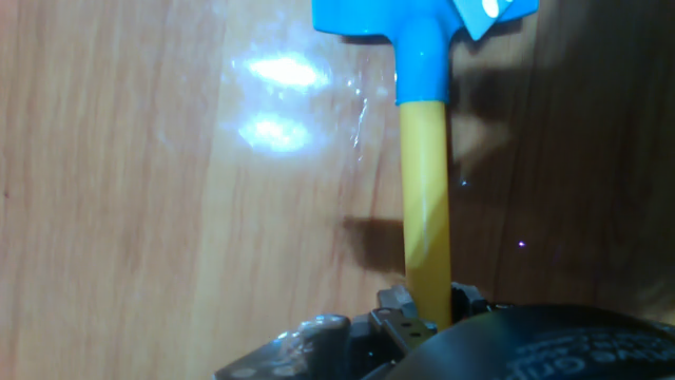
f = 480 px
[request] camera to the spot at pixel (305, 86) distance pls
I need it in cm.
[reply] around 27.5 cm
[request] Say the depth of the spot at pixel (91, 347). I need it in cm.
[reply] around 31.6 cm
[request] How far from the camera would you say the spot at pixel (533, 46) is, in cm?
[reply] around 26.6 cm
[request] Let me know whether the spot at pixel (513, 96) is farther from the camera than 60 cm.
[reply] nope
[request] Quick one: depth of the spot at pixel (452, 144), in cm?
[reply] around 27.9 cm
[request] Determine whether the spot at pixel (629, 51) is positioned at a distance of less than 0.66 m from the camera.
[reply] yep
